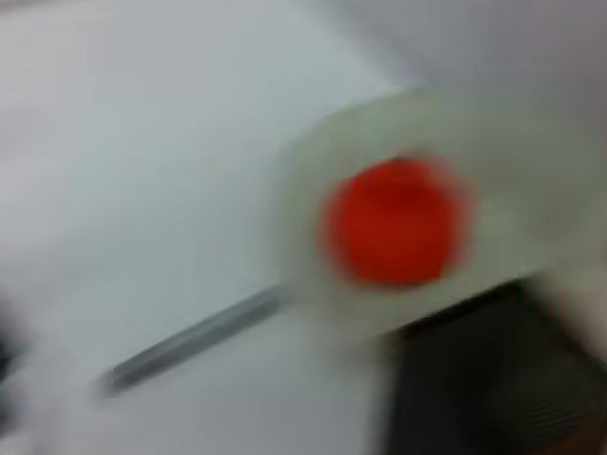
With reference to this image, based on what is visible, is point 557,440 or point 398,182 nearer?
point 557,440

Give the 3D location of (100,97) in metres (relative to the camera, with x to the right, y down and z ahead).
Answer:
(-0.174, -0.111, 0.655)

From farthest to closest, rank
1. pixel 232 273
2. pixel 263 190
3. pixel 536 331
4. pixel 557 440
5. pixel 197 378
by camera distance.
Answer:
pixel 263 190
pixel 232 273
pixel 197 378
pixel 536 331
pixel 557 440

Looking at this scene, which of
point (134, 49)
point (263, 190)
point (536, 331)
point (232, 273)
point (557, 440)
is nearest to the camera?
point (557, 440)

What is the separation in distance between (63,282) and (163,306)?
0.071 metres

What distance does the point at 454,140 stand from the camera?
53.8 cm

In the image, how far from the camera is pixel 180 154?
0.591m

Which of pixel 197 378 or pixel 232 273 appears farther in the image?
pixel 232 273

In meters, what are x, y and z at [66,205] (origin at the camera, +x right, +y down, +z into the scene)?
(-0.170, -0.016, 0.547)

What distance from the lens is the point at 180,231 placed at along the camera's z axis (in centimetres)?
52.4

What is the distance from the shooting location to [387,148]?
538 millimetres

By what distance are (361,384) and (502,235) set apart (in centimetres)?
15.5

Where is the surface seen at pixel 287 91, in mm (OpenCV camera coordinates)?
(-14, -117, 658)

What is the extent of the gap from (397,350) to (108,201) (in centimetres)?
30.5

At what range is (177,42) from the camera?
2.381 feet

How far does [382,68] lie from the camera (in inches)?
26.87

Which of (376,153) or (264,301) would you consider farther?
(376,153)

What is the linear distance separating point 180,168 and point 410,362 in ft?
1.051

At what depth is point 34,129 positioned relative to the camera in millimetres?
619

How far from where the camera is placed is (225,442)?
40.1 centimetres

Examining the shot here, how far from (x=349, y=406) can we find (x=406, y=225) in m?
0.110

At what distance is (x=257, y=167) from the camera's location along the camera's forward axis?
57.9 cm

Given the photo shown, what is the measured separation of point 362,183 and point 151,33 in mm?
369
